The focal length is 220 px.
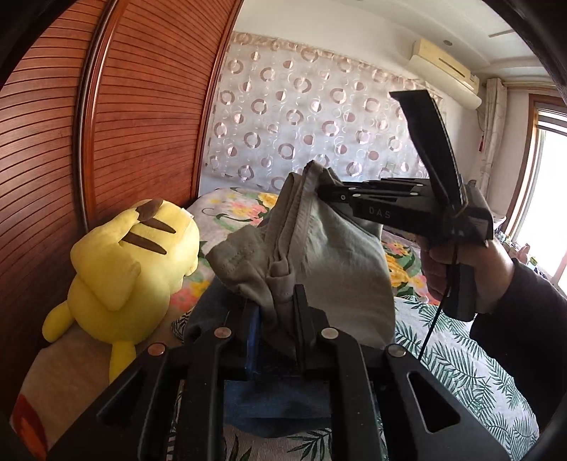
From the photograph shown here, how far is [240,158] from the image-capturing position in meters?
1.86

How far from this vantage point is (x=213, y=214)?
2.814 feet

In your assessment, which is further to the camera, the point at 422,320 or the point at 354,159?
the point at 354,159

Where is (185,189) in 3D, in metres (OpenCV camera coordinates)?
(-0.446, -0.238, 0.977)

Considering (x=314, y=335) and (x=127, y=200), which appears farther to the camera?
(x=127, y=200)

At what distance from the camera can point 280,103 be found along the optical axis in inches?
63.08

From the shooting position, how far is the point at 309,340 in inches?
2.91

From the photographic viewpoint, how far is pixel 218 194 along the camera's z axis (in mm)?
1097

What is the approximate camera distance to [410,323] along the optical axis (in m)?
0.28

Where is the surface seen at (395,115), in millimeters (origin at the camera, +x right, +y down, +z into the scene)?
(1030, -1090, 1510)

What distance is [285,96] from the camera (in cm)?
157.4

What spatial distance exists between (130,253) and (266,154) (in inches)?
66.11

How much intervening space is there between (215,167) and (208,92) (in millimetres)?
1137

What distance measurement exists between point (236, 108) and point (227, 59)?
1.712 feet

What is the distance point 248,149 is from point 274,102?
478mm

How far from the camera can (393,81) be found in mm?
1362

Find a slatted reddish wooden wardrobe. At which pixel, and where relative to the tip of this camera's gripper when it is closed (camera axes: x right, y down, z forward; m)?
(124, 124), offset (-0.412, -0.341, 0.290)

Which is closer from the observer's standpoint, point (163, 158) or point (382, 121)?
point (163, 158)
